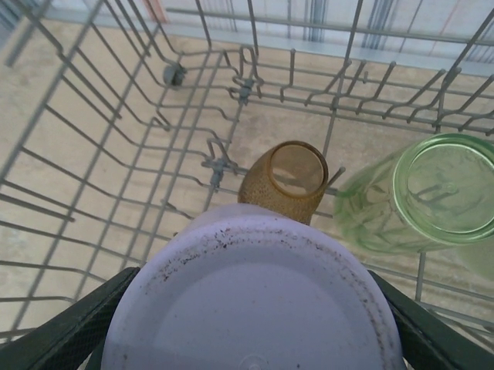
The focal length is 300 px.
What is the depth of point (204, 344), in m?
0.066
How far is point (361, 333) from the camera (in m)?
0.067
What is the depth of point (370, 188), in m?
0.202
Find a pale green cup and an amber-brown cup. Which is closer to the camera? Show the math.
Pale green cup: at (432, 193), depth: about 16.2 cm
Amber-brown cup: at (285, 181), depth: about 22.7 cm
Compare the depths: 16.2 < 22.7
Closer to the camera: pale green cup
